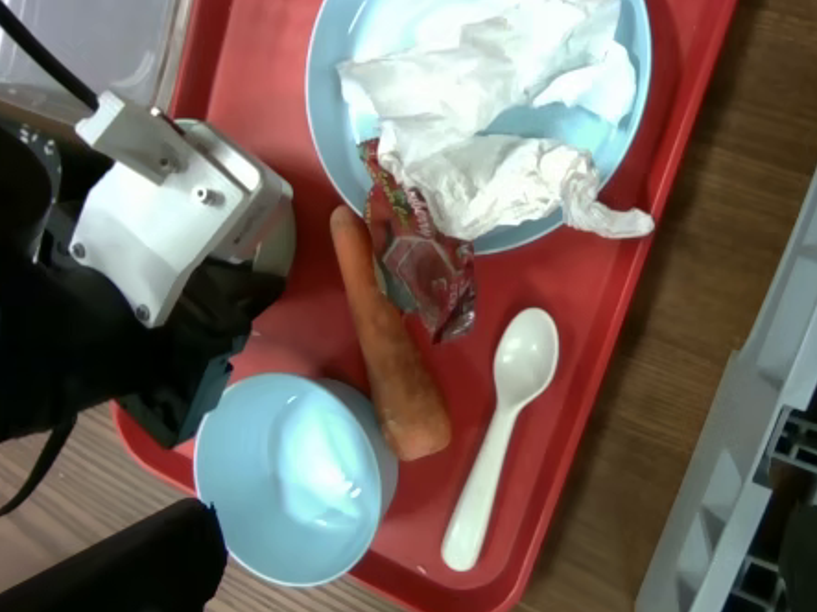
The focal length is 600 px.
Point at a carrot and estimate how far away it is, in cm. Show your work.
Pixel: (406, 397)
Edge pixels: (343, 208), (425, 454)
Apparent size = √((425 - 343)² + (454 - 208)²) = 259 px
Physical size ≈ 14.3 cm
Depth = focal length × physical size / apparent size = 600 × 14.3 / 259 = 33.1 cm
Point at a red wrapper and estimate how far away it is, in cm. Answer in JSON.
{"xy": [426, 260], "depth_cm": 30.4}
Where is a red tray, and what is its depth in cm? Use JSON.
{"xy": [570, 275], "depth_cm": 31.4}
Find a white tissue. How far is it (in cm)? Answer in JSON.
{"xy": [513, 48], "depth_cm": 27.6}
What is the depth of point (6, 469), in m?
0.455
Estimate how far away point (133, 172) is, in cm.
23.0
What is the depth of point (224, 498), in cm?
34.9
